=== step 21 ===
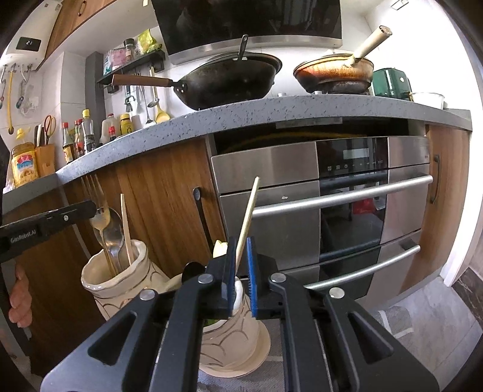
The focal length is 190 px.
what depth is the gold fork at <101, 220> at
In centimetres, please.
16.3
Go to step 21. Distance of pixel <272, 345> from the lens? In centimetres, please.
17.5
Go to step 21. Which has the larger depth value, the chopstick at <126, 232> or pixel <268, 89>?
pixel <268, 89>
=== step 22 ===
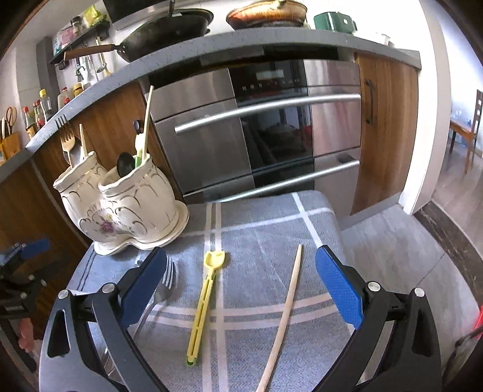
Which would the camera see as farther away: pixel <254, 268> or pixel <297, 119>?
pixel <297, 119>
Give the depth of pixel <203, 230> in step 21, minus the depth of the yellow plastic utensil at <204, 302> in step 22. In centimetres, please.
22.2
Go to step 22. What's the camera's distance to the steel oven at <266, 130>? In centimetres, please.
45.0
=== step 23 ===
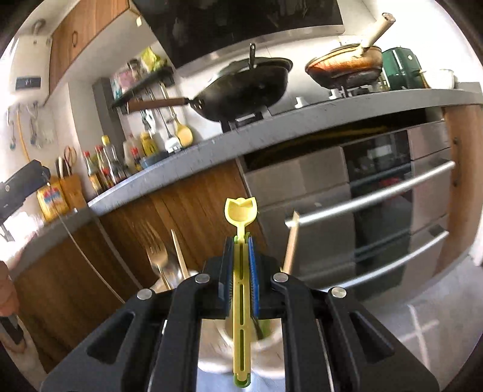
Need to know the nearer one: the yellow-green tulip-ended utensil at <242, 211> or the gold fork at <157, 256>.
yellow-green tulip-ended utensil
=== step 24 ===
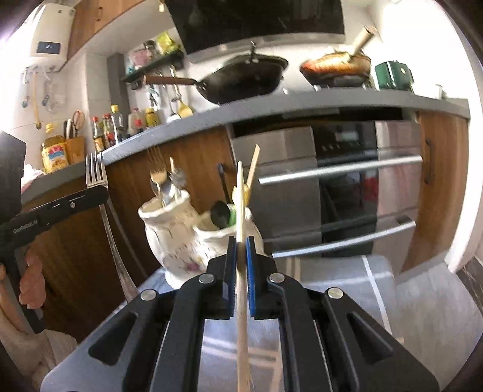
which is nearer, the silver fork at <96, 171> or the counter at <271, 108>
silver fork
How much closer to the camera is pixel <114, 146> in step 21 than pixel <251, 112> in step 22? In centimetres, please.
7.2
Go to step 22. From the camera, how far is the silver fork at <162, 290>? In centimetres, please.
18.3
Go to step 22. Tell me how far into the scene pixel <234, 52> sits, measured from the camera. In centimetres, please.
40.6
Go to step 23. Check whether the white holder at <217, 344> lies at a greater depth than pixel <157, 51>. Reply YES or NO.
NO
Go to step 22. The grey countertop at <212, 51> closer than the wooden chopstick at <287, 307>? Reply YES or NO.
NO
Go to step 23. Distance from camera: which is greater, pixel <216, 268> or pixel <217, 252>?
pixel <217, 252>
